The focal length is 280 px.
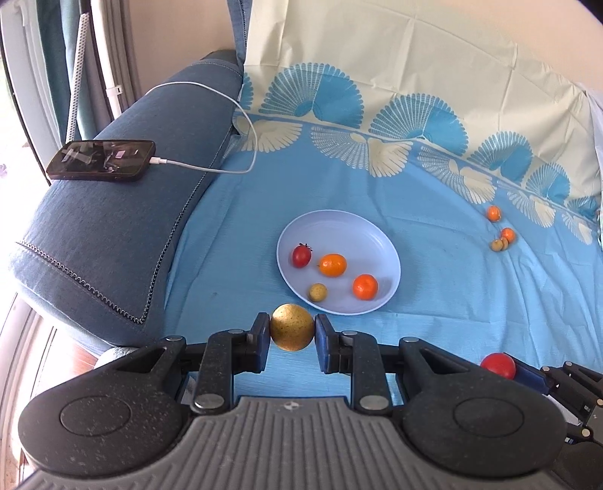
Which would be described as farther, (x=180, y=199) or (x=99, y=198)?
(x=180, y=199)

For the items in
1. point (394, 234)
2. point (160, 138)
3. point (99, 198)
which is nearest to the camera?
point (99, 198)

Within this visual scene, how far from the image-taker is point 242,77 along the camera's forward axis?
0.589 metres

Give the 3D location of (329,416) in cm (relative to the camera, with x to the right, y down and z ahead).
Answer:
(0.8, 3.9, 5.8)

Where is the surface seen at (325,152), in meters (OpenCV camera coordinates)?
(0.069, -0.228, 0.608)

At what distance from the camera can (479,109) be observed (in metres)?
0.559

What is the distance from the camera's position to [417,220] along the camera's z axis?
519mm

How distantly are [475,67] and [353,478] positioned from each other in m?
0.821

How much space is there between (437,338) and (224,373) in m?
0.388

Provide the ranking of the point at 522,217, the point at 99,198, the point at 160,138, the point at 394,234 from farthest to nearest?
the point at 522,217 → the point at 394,234 → the point at 160,138 → the point at 99,198

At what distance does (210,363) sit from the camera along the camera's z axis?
76 millimetres

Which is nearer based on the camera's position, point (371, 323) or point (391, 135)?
point (371, 323)

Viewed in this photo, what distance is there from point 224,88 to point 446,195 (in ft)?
1.821

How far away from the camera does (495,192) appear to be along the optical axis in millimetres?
617

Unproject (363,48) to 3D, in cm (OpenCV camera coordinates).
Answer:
(16.2, -47.9, 51.9)

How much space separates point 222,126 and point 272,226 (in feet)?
0.827

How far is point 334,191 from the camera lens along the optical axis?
0.530 meters

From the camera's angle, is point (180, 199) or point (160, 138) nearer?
point (160, 138)

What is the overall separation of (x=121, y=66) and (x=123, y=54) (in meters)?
0.045

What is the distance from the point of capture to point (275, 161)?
1.883ft

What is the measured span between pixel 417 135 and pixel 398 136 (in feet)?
0.164

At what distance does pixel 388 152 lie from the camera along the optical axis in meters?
0.618

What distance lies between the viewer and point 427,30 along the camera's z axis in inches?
18.00
